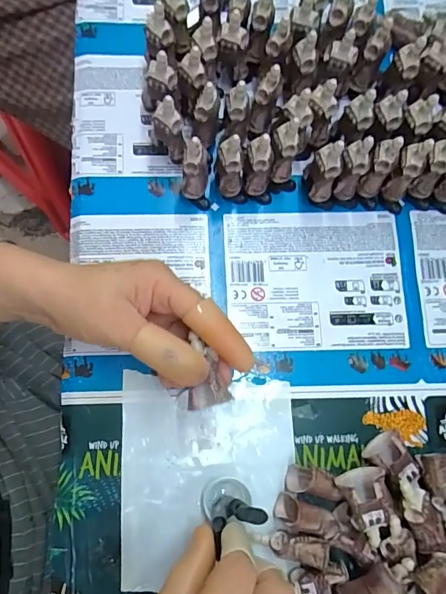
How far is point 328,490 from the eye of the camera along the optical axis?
276mm

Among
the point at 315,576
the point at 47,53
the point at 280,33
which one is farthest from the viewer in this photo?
the point at 47,53

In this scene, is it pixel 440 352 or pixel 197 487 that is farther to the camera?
pixel 440 352

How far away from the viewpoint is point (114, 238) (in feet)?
1.081

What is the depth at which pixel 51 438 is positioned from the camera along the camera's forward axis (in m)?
0.361

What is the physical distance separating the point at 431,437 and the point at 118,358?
0.234 m

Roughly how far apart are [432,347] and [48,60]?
54.0 centimetres

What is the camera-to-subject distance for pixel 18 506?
1.021ft

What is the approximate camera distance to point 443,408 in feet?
1.056

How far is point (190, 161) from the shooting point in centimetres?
30.3

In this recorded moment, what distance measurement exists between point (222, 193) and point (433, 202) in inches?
6.49

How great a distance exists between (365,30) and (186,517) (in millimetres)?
375

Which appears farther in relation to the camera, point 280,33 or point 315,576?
point 280,33

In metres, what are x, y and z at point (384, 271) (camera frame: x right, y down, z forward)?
(0.120, -0.015, 0.345)

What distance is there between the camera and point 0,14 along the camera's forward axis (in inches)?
20.20

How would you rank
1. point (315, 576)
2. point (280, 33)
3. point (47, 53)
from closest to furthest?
point (315, 576), point (280, 33), point (47, 53)

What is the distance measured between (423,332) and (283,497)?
0.161 metres

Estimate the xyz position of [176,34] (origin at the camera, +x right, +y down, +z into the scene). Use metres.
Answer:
(-0.039, -0.197, 0.346)

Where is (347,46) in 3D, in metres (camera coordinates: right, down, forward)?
(0.084, -0.173, 0.332)

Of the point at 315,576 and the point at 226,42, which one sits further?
the point at 226,42

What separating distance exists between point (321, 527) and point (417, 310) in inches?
6.87

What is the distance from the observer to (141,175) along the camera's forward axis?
0.346 m

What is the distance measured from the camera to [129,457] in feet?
0.937
